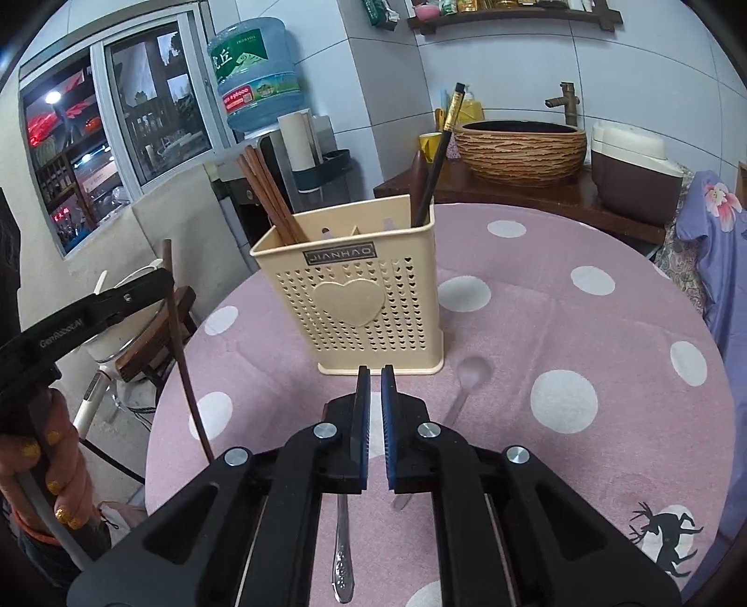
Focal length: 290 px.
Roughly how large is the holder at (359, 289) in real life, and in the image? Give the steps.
Actual size ≈ 16.8 cm
Opposite edges: (340, 205), (352, 374)
Apparent size = √((352 − 340)² + (374 − 205)²) = 169 px
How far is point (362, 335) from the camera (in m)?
0.253
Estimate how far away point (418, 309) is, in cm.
22.2
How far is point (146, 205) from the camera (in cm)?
68.5
